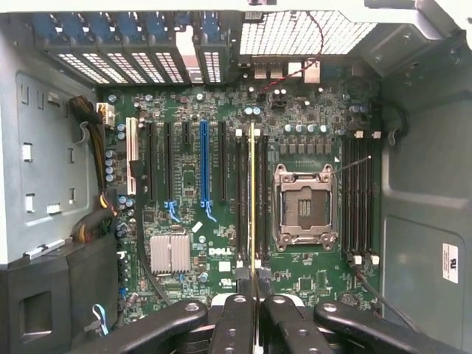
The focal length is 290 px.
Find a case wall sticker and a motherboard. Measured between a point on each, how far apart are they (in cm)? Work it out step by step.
Case wall sticker: pixel (450, 263), depth: about 24.0 cm
Motherboard: pixel (318, 284), depth: about 34.7 cm
Offset across the image: about 9.7 cm
Depth offset = 34.7 - 24.0 = 10.7 cm
Total distance = sqrt(offset across the image^2 + depth offset^2) = sqrt(9.7^2 + 10.7^2) = 14.4 cm
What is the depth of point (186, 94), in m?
0.335
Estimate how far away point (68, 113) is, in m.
0.272
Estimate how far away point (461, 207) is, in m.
0.228
